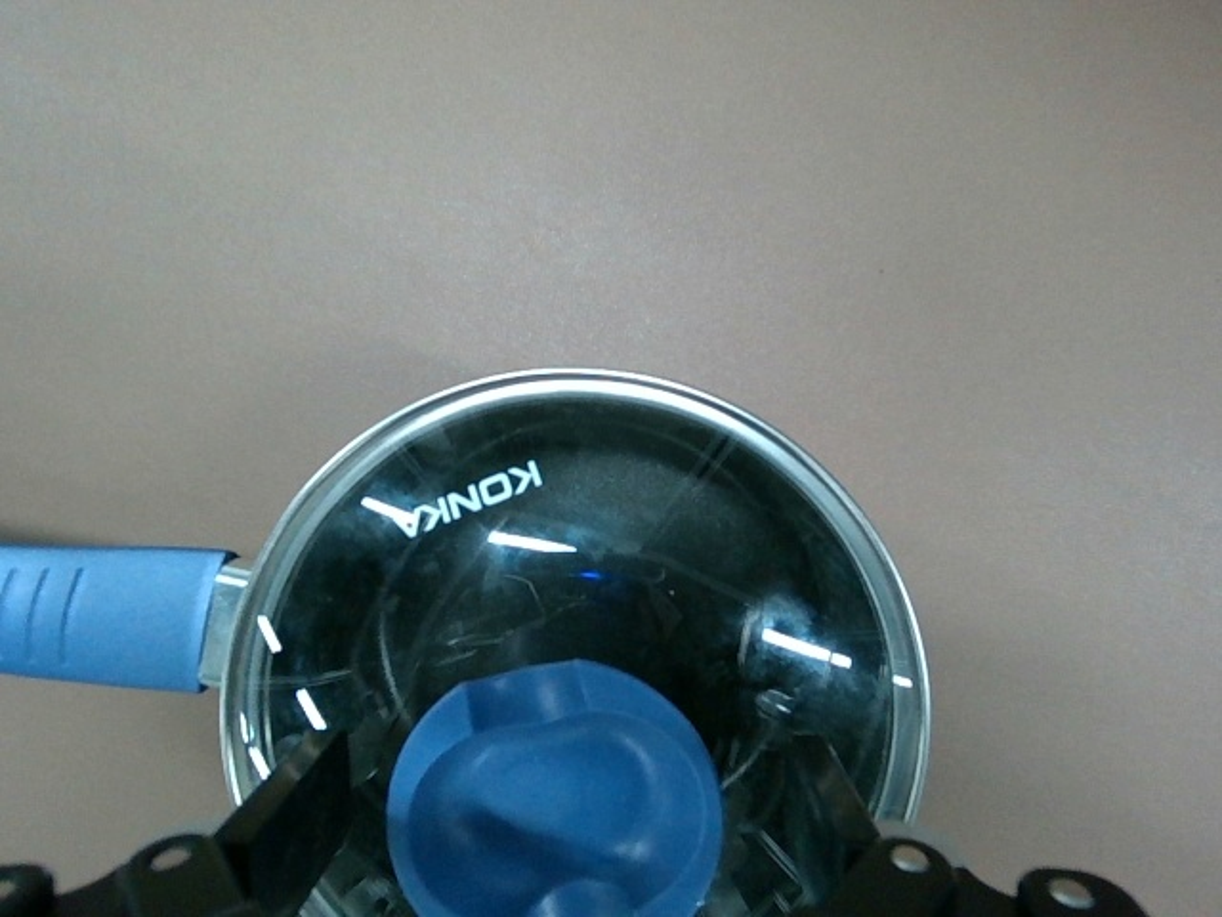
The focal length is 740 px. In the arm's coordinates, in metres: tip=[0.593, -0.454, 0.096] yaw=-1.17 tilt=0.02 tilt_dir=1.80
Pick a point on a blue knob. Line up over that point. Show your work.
Blue knob: at (554, 793)
Spot straight below the gripper: (570, 746)
Gap right in the picture ≈ 0.000 m
Gap up in the picture ≈ 0.007 m (measured in the arm's xy plane; from this camera angle, the point appears below the landing spot)
Picture right, in the arm's axes = (cos(yaw), sin(yaw)) = (cos(-1.17), sin(-1.17)) = (0.390, -0.921)
Picture up, in the arm's axes = (-sin(yaw), cos(yaw)) = (0.921, 0.390)
Move = gap right * picture right + gap up * picture up = 0.000 * (0.390, -0.921) + 0.007 * (0.921, 0.390) = (0.006, 0.003) m
Target = tip + move = (0.593, -0.454) + (0.006, 0.003) = (0.599, -0.451) m
Distance to move = sqrt(0.006^2 + 0.003^2) = 0.007 m
Lined up before moving (within 0.02 m)? 0.007 < 0.02, so yes
